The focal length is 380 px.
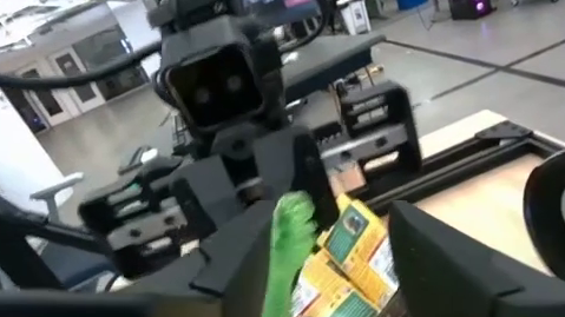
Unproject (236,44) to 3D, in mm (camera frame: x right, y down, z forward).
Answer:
(-23, -57, 191)

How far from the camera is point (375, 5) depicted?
18.040 feet

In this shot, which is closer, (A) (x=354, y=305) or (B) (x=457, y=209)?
(A) (x=354, y=305)

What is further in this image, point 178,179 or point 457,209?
point 457,209

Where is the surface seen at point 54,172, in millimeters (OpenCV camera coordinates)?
(-2338, 144, 3998)

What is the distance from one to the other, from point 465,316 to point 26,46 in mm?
5848

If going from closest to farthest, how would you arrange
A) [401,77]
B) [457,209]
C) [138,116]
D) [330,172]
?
1. [330,172]
2. [457,209]
3. [401,77]
4. [138,116]

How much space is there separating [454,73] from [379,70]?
1.048 metres

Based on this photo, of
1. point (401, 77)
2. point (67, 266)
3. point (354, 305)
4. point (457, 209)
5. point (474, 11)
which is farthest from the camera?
point (474, 11)

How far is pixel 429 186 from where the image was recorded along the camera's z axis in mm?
560

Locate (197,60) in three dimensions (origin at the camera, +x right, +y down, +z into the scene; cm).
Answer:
(-4.2, -4.9, 19.2)

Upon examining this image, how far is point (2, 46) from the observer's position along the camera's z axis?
14.606 ft

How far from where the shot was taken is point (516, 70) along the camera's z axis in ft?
9.410

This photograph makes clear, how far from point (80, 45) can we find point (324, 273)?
18.153 ft

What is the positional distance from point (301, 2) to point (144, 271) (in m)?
0.757

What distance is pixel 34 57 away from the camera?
15.814 ft

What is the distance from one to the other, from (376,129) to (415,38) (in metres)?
4.997

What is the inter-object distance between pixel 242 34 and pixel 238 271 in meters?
0.156

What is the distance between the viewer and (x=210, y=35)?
202 mm

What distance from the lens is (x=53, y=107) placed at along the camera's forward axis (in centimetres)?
520.9

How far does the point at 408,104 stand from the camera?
19.9cm

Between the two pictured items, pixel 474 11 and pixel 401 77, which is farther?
pixel 474 11

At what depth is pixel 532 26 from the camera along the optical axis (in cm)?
348.3
